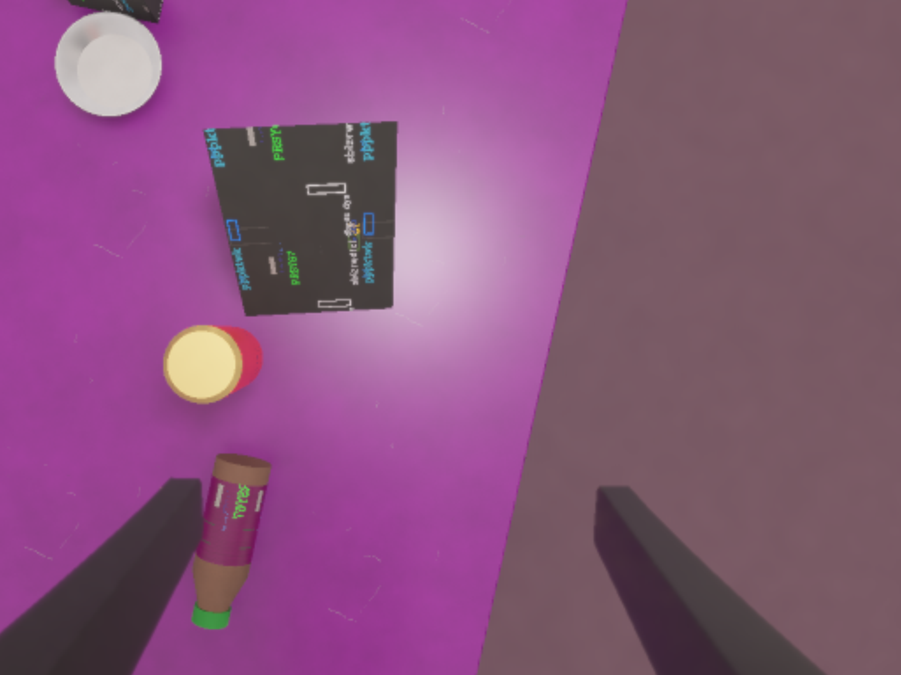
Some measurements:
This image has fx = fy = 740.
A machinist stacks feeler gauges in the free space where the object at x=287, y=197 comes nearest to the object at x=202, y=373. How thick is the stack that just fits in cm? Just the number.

1

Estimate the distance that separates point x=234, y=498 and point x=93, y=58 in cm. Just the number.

38

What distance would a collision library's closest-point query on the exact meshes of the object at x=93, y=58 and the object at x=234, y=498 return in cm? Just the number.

29

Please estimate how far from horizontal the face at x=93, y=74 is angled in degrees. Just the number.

0

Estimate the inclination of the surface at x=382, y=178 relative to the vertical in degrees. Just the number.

38

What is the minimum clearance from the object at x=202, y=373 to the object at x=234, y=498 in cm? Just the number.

5

